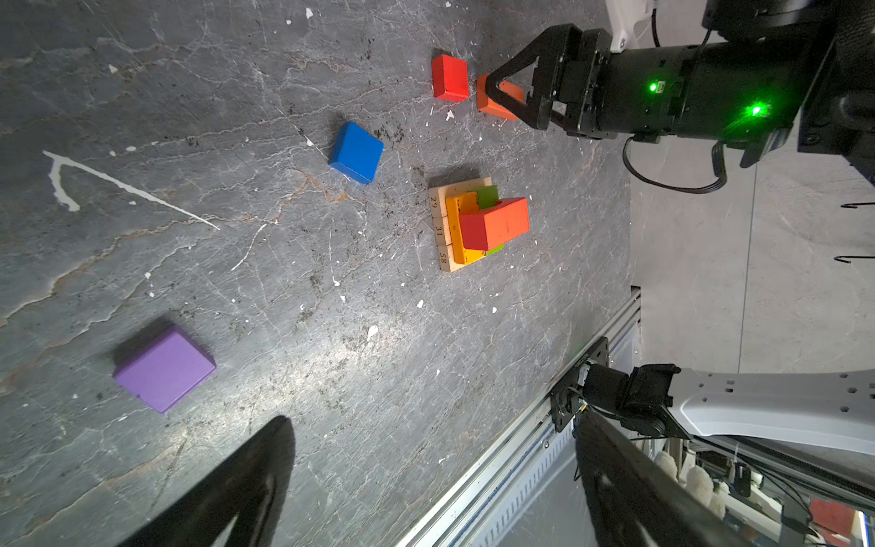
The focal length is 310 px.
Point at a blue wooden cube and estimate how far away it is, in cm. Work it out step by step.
Position in the image: (357, 152)
Endpoints: (335, 144), (379, 161)
Size in the image = √((379 − 335)² + (161 − 144)²) = 47 px
True size ≈ 3.2 cm
Depth = focal length × true size / size in the image = 310 × 3.2 / 47 = 21.1 cm
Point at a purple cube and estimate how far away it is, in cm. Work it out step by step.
Position in the image: (171, 365)
Endpoints: (146, 348), (185, 394)
Size in the image = √((185 − 146)² + (394 − 348)²) = 60 px
True size ≈ 3.0 cm
Depth = focal length × true size / size in the image = 310 × 3.0 / 60 = 15.5 cm
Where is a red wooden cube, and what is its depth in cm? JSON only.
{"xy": [448, 67], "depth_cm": 26.5}
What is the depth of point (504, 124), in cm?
34.3
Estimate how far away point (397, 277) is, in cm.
26.5
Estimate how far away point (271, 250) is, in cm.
19.9
